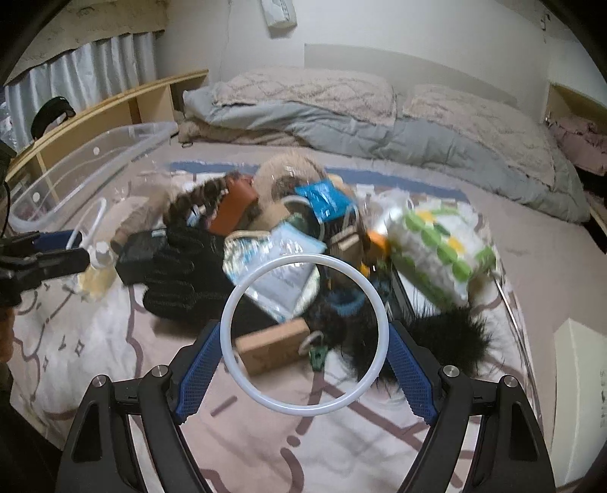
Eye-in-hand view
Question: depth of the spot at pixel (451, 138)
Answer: ~0.566 metres

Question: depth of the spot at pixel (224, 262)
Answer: ~0.242 metres

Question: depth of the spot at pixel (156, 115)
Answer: ~0.802 metres

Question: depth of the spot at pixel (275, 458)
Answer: ~0.161 metres

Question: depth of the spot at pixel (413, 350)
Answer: ~0.082 metres

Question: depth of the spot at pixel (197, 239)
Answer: ~0.273 metres

